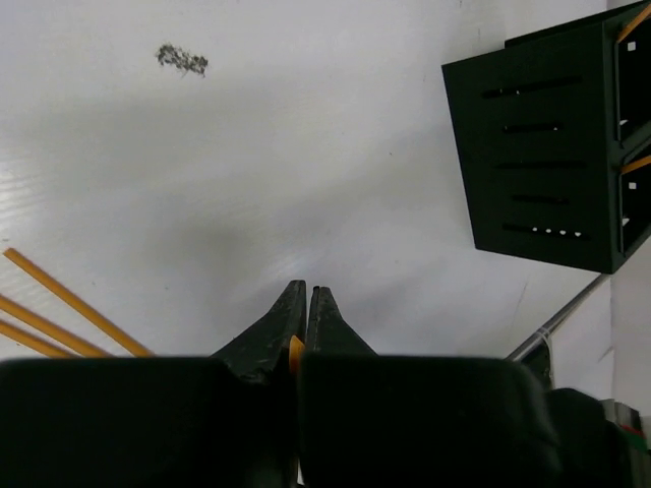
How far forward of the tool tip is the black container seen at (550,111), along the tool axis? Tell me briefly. Approx. 0.187 m.
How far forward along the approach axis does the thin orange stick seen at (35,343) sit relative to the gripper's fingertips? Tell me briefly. 0.012 m ahead.
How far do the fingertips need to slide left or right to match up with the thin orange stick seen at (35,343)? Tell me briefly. Should be 0.150 m to the left.
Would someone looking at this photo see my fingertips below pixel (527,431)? No.
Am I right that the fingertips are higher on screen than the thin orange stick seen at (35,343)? Yes.
